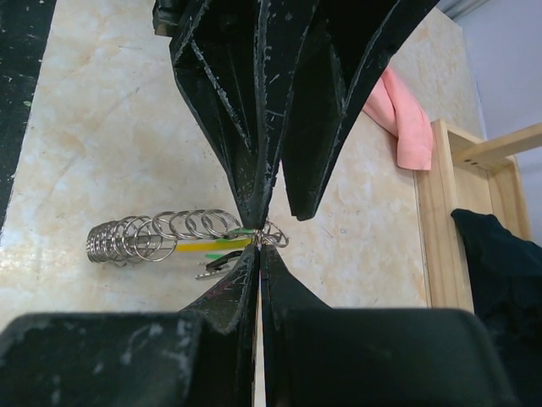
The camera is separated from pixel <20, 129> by 24.7 cm.
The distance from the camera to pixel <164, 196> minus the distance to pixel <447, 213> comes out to -15.2 cm.
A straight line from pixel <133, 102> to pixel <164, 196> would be 8.6 cm long.
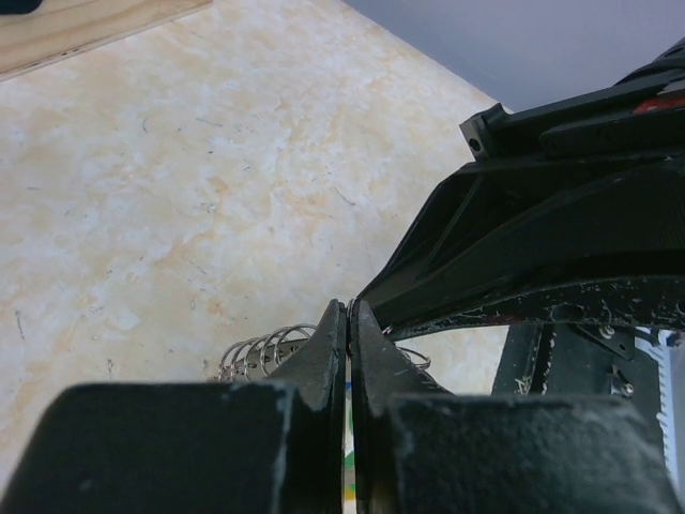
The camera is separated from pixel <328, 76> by 49.5 cm.
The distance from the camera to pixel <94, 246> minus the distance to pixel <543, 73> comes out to -35.1 cm.
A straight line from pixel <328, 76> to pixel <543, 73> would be 35.5 cm long.
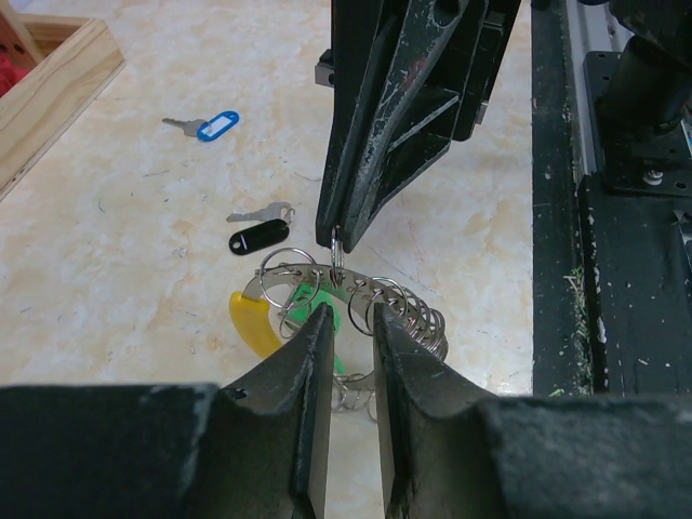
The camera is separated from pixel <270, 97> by 44.2 cm.
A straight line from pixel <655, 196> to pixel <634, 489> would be 37.4 cm long.
